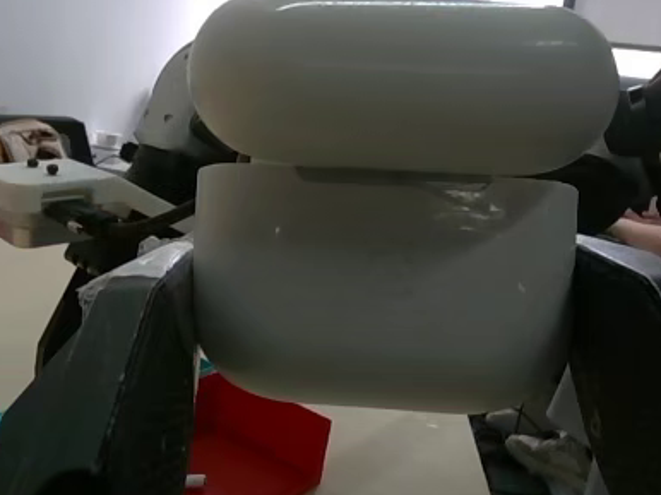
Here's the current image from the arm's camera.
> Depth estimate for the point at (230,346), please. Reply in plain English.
9.1 centimeters from the camera.
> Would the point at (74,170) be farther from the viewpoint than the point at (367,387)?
yes
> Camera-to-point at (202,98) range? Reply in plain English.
I'd estimate 8.2 centimeters.
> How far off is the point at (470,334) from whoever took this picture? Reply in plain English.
Roughly 8.8 centimeters.
